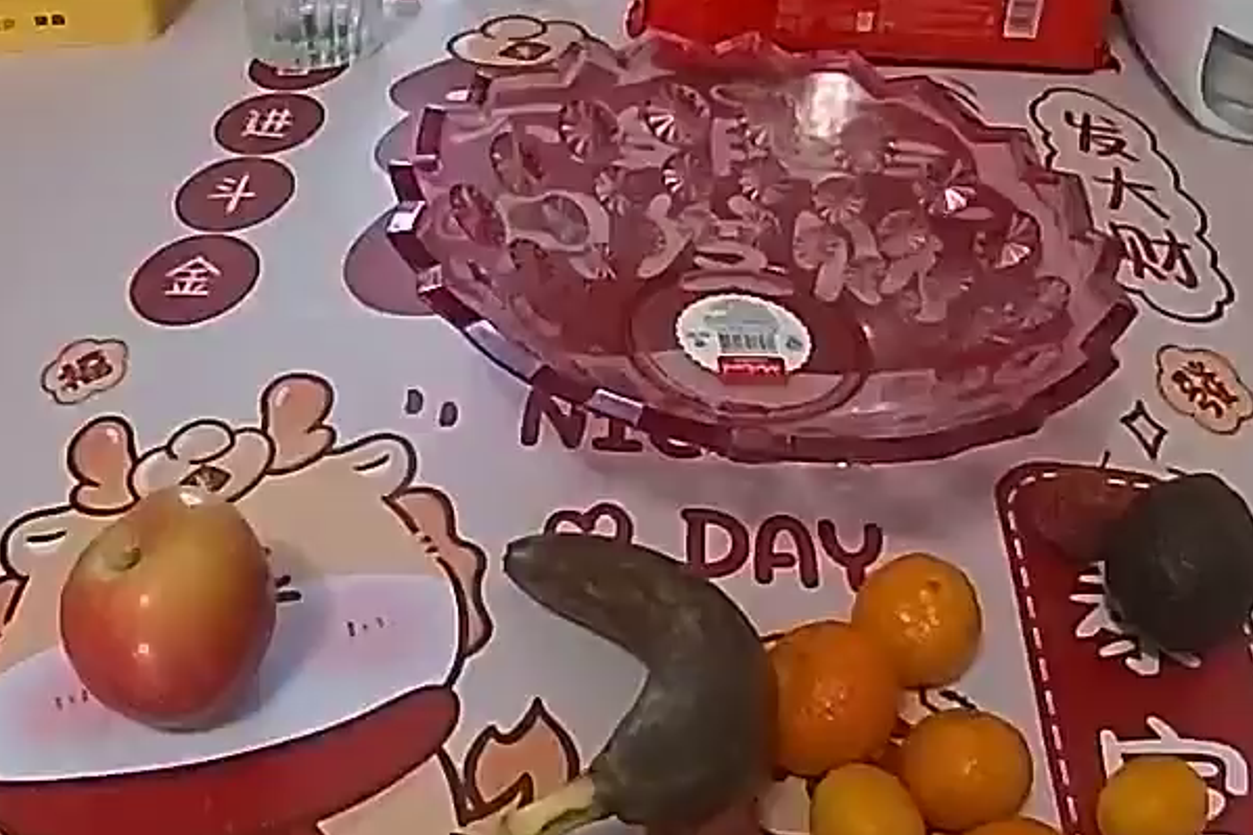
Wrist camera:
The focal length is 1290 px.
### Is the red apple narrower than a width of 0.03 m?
Nope

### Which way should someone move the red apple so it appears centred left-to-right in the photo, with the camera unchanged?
Right

